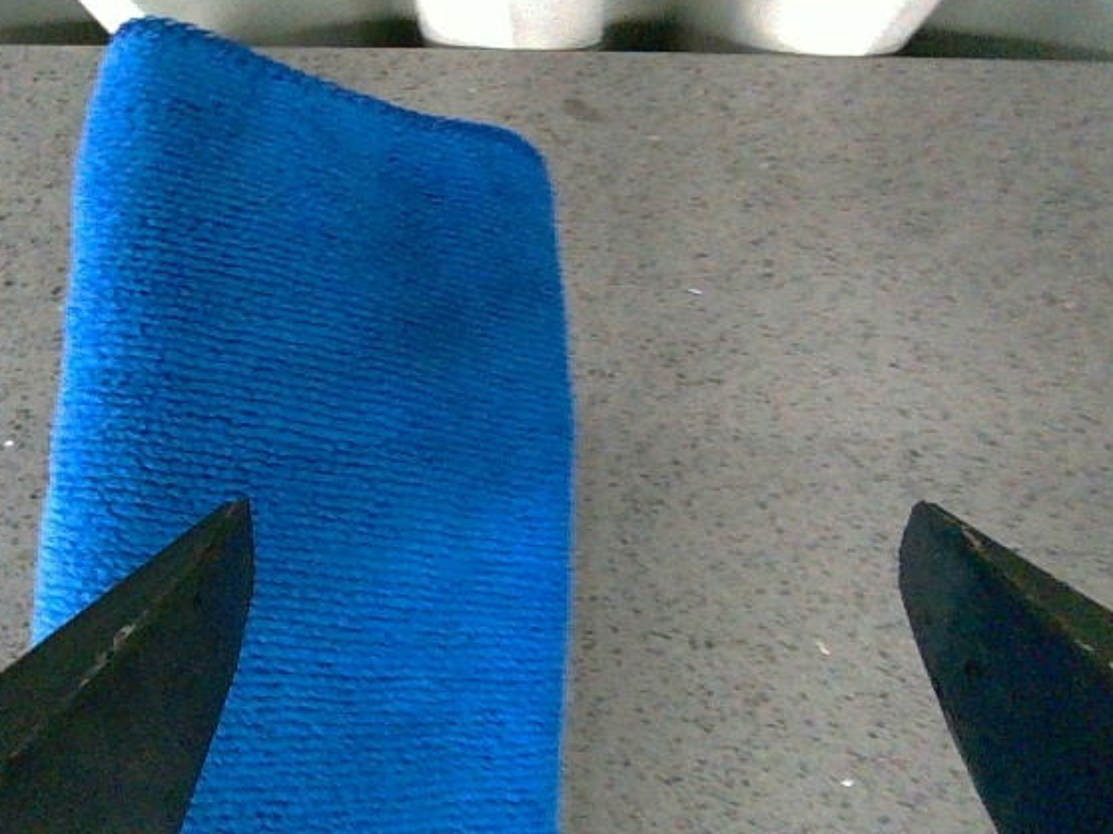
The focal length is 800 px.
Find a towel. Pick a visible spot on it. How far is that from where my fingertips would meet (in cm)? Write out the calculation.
Where the fingertips would meet: at (565, 534), depth ≈ 10.2 cm
Towel: at (318, 294), depth ≈ 16.1 cm
Ahead = object depth − fingertip depth = 16.1 − 10.2 = 5.9 cm
Right of the fingertips ≈ -4.5 cm
Down from the fingertips ≈ -3.6 cm
Distance = √(ahead² + right² + down²) = √(5.9² + (-4.5)² + (-3.6)²) = 8.2 cm
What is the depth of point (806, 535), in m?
0.293
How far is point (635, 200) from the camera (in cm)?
32.5
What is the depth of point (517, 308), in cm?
18.7
